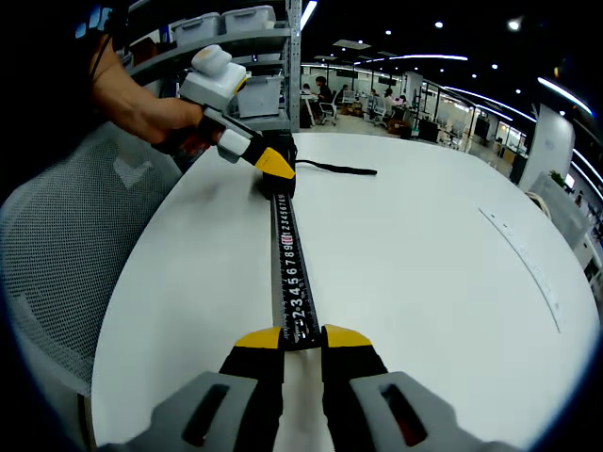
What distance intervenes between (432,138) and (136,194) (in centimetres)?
543.2

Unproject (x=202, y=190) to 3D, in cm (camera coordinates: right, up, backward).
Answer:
(-17.1, 7.0, -29.5)

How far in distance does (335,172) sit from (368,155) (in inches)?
5.70

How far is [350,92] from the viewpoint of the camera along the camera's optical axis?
4849mm

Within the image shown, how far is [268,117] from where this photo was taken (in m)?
1.037

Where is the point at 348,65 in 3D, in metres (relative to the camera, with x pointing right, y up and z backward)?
(1.353, 5.243, -4.498)

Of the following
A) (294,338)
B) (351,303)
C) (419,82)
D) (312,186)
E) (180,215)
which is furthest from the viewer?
(419,82)

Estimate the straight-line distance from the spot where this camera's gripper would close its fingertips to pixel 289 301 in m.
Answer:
0.021

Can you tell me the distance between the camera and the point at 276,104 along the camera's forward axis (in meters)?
1.028

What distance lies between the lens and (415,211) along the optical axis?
25.4cm

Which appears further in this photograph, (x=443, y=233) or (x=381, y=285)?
(x=443, y=233)

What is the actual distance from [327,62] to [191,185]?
22.058 feet

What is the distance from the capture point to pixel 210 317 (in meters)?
0.137

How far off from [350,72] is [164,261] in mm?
6921

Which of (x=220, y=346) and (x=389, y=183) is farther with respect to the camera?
(x=389, y=183)

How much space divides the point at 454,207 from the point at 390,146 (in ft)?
1.047

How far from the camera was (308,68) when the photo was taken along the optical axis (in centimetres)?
459.7

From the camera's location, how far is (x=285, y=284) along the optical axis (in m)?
0.143

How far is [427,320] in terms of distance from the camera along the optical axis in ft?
0.439

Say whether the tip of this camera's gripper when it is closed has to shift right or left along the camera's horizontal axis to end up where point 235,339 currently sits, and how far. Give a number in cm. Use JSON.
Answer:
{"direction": "left", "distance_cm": 5.6}

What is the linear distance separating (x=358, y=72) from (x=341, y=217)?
268.22 inches

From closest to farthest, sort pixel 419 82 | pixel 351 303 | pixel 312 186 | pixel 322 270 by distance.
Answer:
pixel 351 303
pixel 322 270
pixel 312 186
pixel 419 82

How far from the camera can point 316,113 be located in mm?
3786

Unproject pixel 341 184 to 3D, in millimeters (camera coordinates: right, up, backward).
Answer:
(58, 77, -305)

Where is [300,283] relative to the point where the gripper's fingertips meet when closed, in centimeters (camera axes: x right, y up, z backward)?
(-0.8, 2.3, -2.0)

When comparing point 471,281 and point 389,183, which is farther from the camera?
point 389,183

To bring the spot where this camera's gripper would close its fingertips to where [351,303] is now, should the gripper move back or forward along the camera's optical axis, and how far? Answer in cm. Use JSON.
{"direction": "forward", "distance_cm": 2.6}
